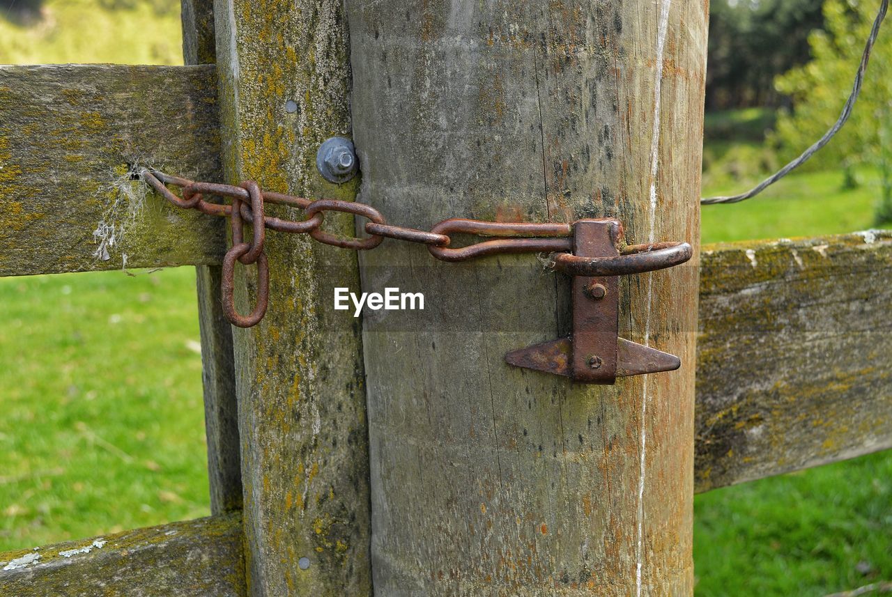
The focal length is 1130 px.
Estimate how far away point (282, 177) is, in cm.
77.0
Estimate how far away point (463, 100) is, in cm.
72.5
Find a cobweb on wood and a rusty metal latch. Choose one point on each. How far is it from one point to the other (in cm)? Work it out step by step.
Cobweb on wood: pixel (118, 210), depth: about 75.2 cm
Rusty metal latch: pixel (601, 307), depth: about 72.7 cm
Difference across the image: about 32.5 cm
Depth difference = 75.2 - 72.7 = 2.5 cm
Distance = sqrt(difference across the image^2 + depth difference^2) = sqrt(32.5^2 + 2.5^2) = 32.6 cm
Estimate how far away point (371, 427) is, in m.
0.808
